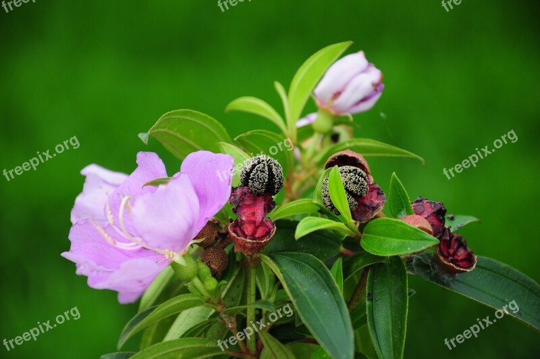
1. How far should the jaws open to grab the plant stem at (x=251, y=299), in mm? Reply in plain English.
The width across the plant stem at (x=251, y=299) works out to 3 mm.
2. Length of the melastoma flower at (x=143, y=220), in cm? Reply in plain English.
The estimate for the length of the melastoma flower at (x=143, y=220) is 5 cm.
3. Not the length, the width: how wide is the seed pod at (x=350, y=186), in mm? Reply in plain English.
For the seed pod at (x=350, y=186), the width is 12 mm.
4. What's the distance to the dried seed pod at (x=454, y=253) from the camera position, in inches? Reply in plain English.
The distance from the camera to the dried seed pod at (x=454, y=253) is 10 in.
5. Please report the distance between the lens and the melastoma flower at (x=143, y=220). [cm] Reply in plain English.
The distance between the lens and the melastoma flower at (x=143, y=220) is 24 cm.
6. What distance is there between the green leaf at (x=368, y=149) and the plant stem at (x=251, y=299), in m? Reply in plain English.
Between the green leaf at (x=368, y=149) and the plant stem at (x=251, y=299), the distance is 0.08 m.
